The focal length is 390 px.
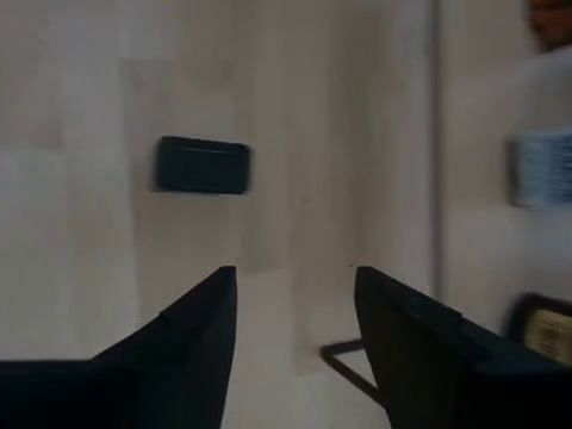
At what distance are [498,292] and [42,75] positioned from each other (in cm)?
33.0

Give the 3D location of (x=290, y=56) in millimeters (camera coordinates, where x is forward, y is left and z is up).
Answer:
(333, -3, 136)

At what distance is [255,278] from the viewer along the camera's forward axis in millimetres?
330

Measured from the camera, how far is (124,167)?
0.283 meters

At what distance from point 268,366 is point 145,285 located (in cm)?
13.1

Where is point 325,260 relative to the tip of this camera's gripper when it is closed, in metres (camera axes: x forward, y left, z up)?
(0.247, -0.032, -0.023)

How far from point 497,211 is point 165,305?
241 millimetres

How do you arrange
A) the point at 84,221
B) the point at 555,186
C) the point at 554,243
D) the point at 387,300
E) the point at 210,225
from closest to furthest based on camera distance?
the point at 387,300, the point at 555,186, the point at 554,243, the point at 84,221, the point at 210,225

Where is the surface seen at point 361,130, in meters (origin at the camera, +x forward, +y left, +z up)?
(0.366, -0.070, 0.078)

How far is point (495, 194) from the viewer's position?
0.230 metres

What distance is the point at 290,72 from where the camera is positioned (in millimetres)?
334

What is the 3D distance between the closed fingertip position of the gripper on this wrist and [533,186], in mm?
172

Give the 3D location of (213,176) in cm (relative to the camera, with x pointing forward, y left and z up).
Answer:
(23.0, 4.4, 2.3)

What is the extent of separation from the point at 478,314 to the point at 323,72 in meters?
0.232

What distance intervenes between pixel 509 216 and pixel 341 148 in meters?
0.159

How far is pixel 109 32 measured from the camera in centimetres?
27.4

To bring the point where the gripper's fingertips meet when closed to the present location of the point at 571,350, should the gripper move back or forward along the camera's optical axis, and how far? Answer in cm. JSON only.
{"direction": "forward", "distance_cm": 9.2}

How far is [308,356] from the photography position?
1.164ft

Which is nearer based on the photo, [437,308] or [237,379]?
[437,308]

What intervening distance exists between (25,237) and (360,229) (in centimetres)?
27.7

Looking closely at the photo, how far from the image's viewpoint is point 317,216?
1.151ft

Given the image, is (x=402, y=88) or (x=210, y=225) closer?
(x=210, y=225)

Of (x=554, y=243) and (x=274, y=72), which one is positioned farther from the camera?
(x=274, y=72)

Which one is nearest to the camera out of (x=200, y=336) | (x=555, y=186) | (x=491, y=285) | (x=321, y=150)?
(x=200, y=336)

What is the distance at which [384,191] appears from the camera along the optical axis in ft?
1.244

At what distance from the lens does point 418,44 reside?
38.7cm

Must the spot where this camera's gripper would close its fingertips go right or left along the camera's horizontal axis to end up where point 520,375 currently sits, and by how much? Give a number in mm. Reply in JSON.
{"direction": "right", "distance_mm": 26}
